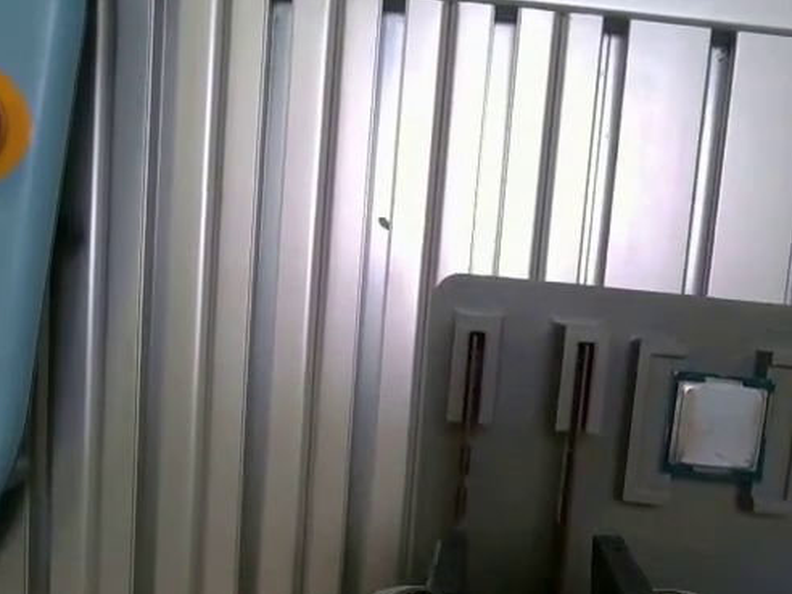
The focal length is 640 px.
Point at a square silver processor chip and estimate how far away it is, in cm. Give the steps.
Pixel: (717, 432)
Edge pixels: (714, 473), (723, 378)
Apparent span = sqrt((723 - 714)^2 + (473 - 378)^2) = 95 px
True span ≈ 3.4 cm
Distance from the camera = focal length * true span / apparent span = 640 * 3.4 / 95 = 22.9 cm
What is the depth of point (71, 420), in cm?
23.5
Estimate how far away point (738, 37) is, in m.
0.226
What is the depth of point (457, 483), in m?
0.231
